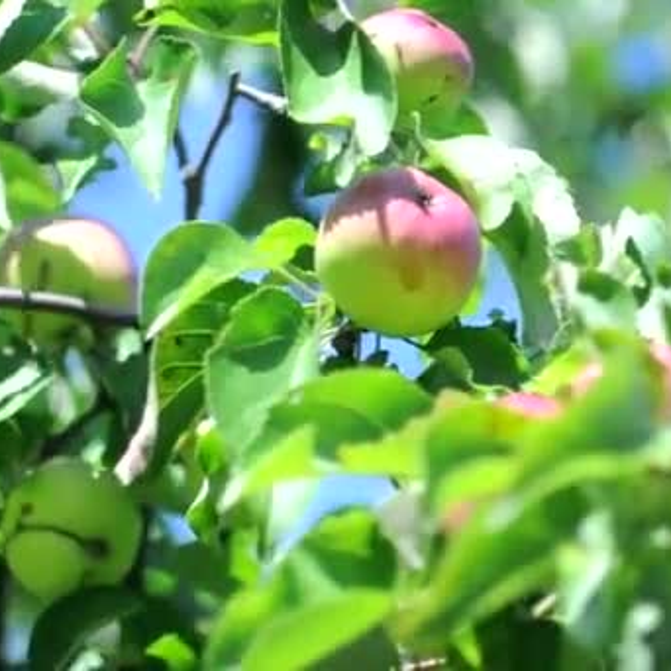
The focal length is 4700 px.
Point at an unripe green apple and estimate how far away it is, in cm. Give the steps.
Position in the image: (399, 252)
Edges: (371, 173), (426, 332)
Size in the image = √((426 − 371)² + (332 − 173)²) = 168 px
Real size ≈ 5.4 cm
Distance from the camera = focal length × real size / size in the image = 4700 × 5.4 / 168 = 151.1 cm
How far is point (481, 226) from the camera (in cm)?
155.5
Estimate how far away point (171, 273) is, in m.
1.53
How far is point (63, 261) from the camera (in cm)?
165.9
